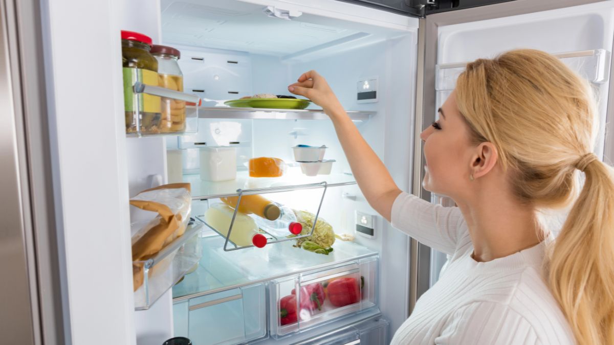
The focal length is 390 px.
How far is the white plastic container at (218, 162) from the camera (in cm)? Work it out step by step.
Edge pixels: (199, 164), (236, 164)
Real size ≈ 12.2 cm
Apparent size = 236 − 199 = 37 px
Depth = focal length × real size / apparent size = 390 × 12.2 / 37 = 128.6 cm
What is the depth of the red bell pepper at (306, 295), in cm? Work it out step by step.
Edge pixels: (290, 294), (325, 294)
Real size ≈ 12.5 cm
Apparent size = 325 − 290 = 35 px
Depth = focal length × real size / apparent size = 390 × 12.5 / 35 = 139.3 cm
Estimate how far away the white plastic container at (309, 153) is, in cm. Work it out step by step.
Edge pixels: (293, 152), (325, 152)
Real size ≈ 11.6 cm
Apparent size = 325 − 293 = 32 px
Depth = focal length × real size / apparent size = 390 × 11.6 / 32 = 141.4 cm
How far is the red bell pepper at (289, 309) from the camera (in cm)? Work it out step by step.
Edge pixels: (287, 295), (289, 324)
Real size ≈ 10.1 cm
Apparent size = √((289 − 287)² + (324 − 295)²) = 29 px
Depth = focal length × real size / apparent size = 390 × 10.1 / 29 = 135.8 cm
